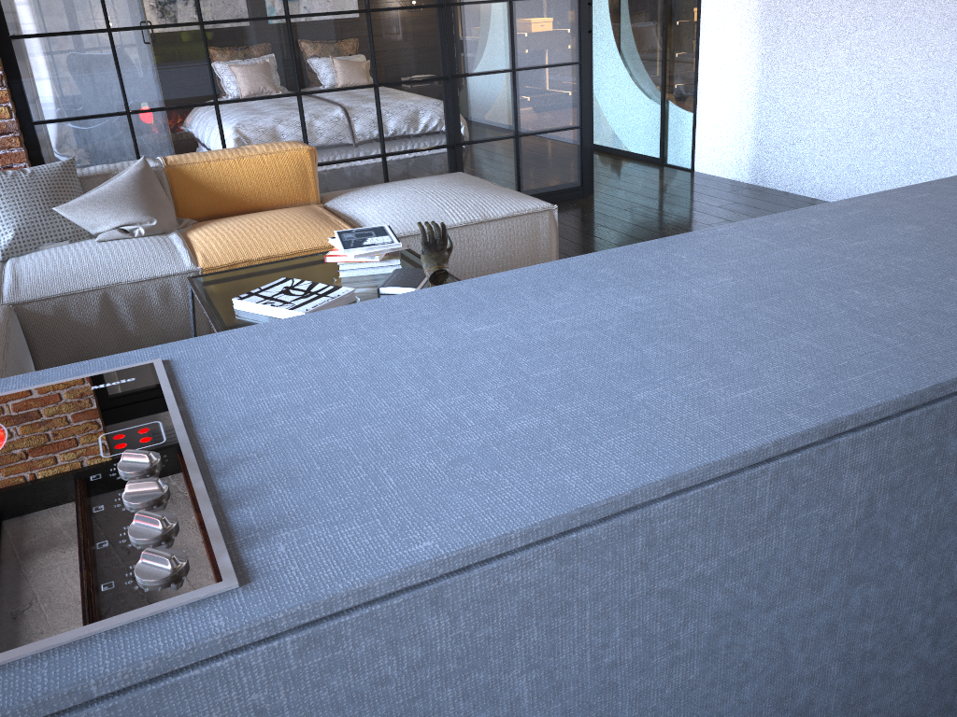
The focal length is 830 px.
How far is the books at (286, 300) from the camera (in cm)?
251.9
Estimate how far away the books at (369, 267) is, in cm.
285.9
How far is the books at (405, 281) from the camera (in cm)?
262.0
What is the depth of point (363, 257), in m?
2.830
